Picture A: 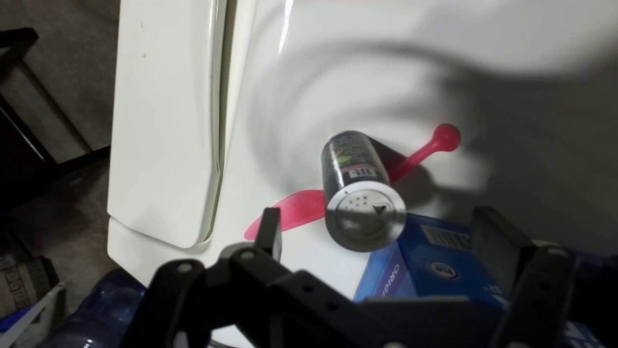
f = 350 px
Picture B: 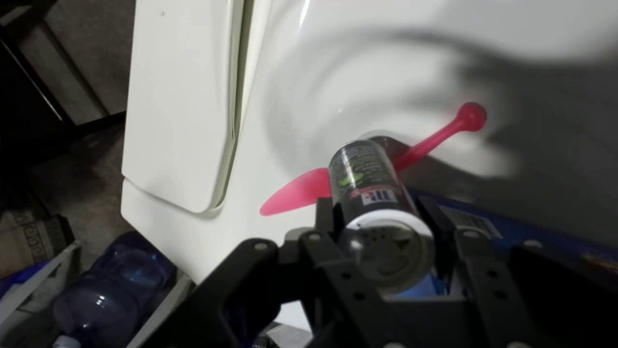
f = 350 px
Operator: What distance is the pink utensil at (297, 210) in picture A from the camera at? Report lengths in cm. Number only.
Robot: 28.9
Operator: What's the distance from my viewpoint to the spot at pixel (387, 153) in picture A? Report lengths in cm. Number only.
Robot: 26.2
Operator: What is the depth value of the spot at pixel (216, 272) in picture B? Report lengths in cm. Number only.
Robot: 10.5
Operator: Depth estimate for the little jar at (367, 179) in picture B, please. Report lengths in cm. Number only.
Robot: 16.5
